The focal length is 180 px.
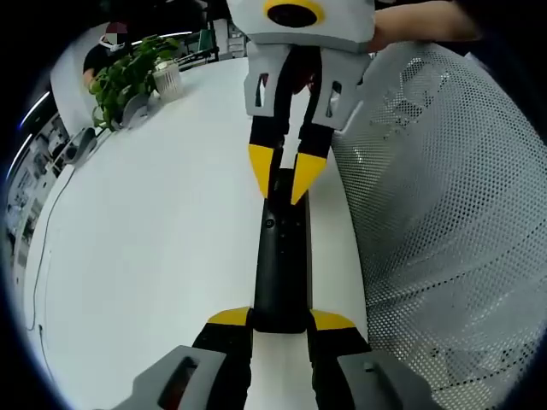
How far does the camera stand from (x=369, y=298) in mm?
127

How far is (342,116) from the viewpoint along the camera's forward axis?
10.0cm

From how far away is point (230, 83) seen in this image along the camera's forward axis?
0.429 meters

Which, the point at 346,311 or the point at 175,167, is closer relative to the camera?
the point at 346,311

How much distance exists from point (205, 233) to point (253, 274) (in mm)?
61

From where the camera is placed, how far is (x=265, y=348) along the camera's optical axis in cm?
10.9

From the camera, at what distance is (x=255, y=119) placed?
11.4 centimetres

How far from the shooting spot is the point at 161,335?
10.6 centimetres

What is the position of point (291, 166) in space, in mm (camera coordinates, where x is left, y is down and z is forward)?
(-9, -64, 206)

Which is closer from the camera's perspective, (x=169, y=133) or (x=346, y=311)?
(x=346, y=311)

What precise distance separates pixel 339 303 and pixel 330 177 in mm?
135

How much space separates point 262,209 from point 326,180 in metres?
0.079

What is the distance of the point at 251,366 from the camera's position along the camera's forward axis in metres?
0.101

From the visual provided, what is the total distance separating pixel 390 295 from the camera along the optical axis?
112mm

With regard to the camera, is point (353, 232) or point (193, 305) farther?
point (353, 232)

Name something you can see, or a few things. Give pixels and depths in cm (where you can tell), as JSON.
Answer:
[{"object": "potted plant", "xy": [127, 77]}, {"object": "white table", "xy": [154, 248], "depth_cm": 14.9}, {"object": "remote control", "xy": [281, 266], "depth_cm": 13.0}]

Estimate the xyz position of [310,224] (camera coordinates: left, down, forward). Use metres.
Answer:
(-0.025, 0.003, 0.165)

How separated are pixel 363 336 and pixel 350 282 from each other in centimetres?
4.8
